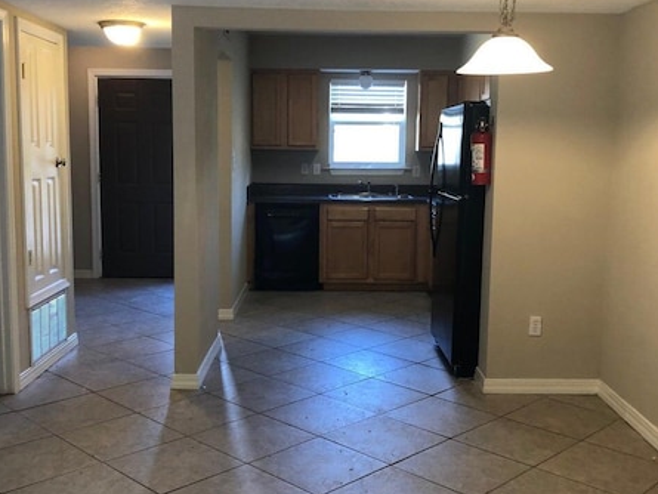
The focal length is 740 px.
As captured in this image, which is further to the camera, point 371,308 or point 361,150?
point 361,150

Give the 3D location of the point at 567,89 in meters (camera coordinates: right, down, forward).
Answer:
(1.32, -0.87, 4.12)

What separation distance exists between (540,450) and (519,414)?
1.57ft

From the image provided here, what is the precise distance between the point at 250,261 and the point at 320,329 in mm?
1599

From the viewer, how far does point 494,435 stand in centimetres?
368

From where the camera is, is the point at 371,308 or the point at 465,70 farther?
the point at 371,308

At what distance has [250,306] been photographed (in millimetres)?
6511

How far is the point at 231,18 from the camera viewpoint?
405 cm

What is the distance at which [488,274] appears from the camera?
429cm

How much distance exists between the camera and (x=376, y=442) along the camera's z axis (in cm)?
357

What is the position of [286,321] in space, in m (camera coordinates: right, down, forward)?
(-0.35, 0.61, 6.03)

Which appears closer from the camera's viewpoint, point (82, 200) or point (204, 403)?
point (204, 403)

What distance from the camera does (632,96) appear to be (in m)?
3.91

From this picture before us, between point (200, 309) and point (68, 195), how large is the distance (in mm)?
1444

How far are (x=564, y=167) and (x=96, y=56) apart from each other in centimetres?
500

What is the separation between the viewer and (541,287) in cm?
426

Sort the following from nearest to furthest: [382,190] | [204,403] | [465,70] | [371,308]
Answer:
[465,70], [204,403], [371,308], [382,190]

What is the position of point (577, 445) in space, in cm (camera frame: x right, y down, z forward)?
(119, 96, 356)

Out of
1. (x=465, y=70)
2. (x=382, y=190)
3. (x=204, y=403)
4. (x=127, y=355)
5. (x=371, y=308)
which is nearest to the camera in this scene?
(x=465, y=70)

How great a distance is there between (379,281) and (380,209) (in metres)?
0.71

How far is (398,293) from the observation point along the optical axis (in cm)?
725

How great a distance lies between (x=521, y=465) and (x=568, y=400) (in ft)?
3.38

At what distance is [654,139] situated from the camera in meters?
3.64
